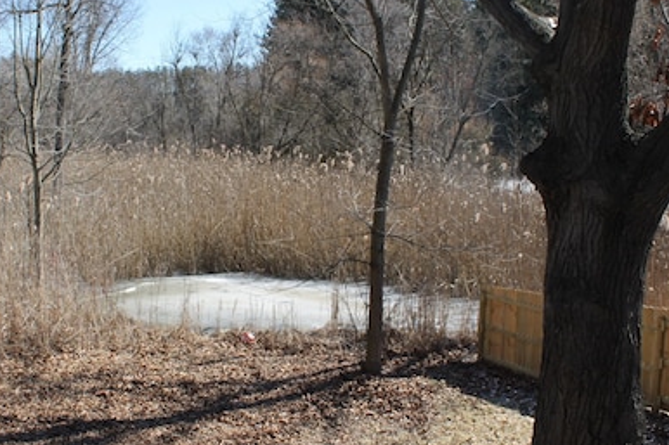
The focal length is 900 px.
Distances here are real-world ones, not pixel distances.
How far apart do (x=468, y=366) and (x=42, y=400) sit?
300cm

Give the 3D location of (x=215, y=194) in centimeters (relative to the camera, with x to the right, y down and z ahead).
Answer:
(-146, -34, 1096)

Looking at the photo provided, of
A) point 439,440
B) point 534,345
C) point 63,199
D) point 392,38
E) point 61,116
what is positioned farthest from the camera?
point 392,38

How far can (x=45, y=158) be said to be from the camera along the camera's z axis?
302 inches

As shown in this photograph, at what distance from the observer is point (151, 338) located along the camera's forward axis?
6.88m

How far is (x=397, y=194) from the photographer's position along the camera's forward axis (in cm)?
999

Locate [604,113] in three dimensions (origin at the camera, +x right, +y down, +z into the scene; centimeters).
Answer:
(77, -31, 266)

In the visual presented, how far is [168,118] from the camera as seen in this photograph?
2705 cm

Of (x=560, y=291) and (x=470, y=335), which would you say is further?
(x=470, y=335)

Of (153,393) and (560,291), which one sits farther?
(153,393)

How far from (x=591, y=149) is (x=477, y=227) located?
6.93 m

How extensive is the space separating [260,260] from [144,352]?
4.09m

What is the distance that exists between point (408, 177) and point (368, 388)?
4970 millimetres

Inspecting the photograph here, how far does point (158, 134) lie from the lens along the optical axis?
87.3 ft

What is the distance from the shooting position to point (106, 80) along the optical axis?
28.3 ft

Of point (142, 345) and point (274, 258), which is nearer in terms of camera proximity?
point (142, 345)

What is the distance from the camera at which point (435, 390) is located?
5.93 metres

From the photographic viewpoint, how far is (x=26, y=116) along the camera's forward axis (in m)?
7.09

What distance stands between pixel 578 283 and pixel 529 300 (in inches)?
150

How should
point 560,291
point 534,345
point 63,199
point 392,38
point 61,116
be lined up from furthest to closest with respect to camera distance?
1. point 392,38
2. point 63,199
3. point 61,116
4. point 534,345
5. point 560,291

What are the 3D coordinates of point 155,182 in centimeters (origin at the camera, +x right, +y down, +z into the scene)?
(-229, -51, 1136)

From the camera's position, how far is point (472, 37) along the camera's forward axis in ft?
50.9

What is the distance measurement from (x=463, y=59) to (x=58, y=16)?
11.1 meters
